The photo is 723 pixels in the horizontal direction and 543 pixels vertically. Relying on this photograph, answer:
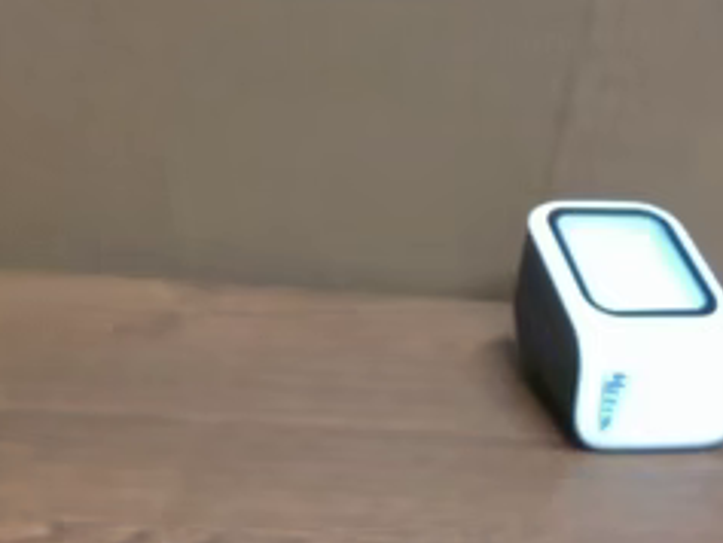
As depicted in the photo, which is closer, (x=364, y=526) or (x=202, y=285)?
(x=364, y=526)

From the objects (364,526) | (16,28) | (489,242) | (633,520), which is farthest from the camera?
(489,242)

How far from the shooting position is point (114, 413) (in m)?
0.48

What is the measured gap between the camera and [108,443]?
0.46 metres

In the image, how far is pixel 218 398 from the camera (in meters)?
0.50

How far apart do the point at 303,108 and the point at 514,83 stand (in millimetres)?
127

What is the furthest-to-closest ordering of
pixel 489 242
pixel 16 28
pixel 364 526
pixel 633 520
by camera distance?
1. pixel 489 242
2. pixel 16 28
3. pixel 633 520
4. pixel 364 526

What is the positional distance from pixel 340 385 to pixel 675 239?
0.643 feet

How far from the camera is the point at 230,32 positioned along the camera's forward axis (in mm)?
592

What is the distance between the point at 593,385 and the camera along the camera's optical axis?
1.593 ft

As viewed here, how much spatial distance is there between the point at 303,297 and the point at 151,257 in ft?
0.35

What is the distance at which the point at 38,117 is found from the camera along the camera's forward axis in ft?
1.99

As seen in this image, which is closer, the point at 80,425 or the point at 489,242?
the point at 80,425

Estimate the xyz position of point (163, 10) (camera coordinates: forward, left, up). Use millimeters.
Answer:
(585, 119, 155)

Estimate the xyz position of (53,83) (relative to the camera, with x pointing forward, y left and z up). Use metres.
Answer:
(0.600, 0.192, 0.116)

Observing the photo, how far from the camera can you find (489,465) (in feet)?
1.56

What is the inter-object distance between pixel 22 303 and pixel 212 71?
18.1 centimetres

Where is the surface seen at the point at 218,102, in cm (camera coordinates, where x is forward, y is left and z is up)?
(60.8, 9.0, 10.4)

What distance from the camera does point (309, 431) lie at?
0.49 meters

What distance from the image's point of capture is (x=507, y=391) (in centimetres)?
54.5

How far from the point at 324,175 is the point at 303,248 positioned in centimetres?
5.1

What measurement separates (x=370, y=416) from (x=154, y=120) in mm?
239

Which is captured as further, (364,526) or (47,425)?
(47,425)
